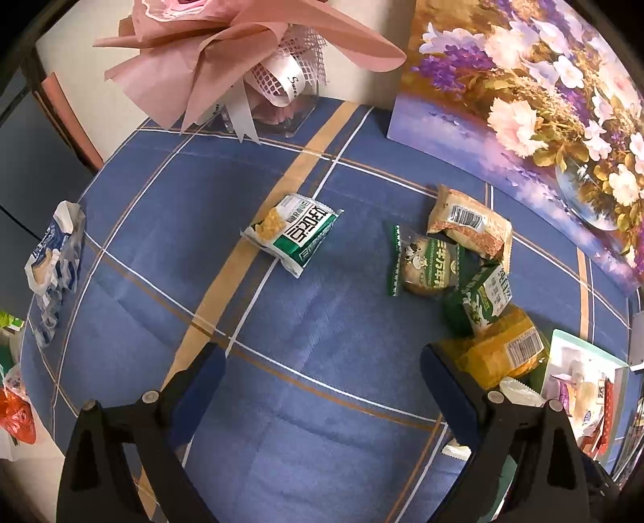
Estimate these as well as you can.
<question>Say the depth of the spot at column 112, row 332.
(1) 0.335 m
(2) 0.579 m
(3) 0.194 m
(4) 0.112 m</question>
<answer>(3) 0.194 m</answer>
<question>Depth estimate for the spot at column 140, row 276, please.
(1) 0.041 m
(2) 0.125 m
(3) 0.072 m
(4) 0.218 m</question>
<answer>(4) 0.218 m</answer>
<question>Determine whether the spot at column 341, row 278 is positioned farther from the camera than the spot at column 254, row 193.
(1) No
(2) Yes</question>
<answer>(1) No</answer>
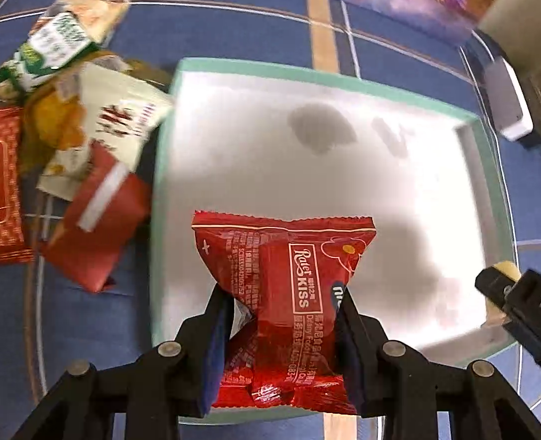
<question>Say the depth of the spot at column 193, row 168.
(1) 0.198 m
(2) 0.408 m</question>
<answer>(1) 0.198 m</answer>
<question>Depth estimate for the spot at column 29, row 207, please.
(1) 0.167 m
(2) 0.083 m</question>
<answer>(1) 0.167 m</answer>
<question>Determine whether the spot at column 229, row 107 is positioned farther from the camera than the spot at column 235, row 266.
(1) No
(2) Yes</question>
<answer>(2) Yes</answer>
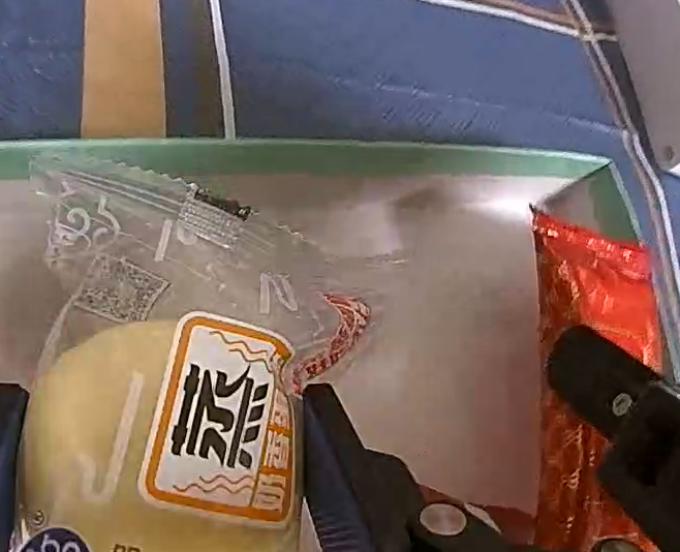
<question>Say the depth of the spot at column 115, row 478.
(1) 0.044 m
(2) 0.023 m
(3) 0.084 m</question>
<answer>(3) 0.084 m</answer>
<question>Depth estimate for the spot at column 354, row 125, please.
(1) 0.211 m
(2) 0.127 m
(3) 0.580 m
(4) 0.350 m</question>
<answer>(1) 0.211 m</answer>
<question>Determine whether the spot at column 597, row 396 is positioned farther from the camera than the spot at column 225, row 418.
(1) No
(2) Yes</question>
<answer>(2) Yes</answer>
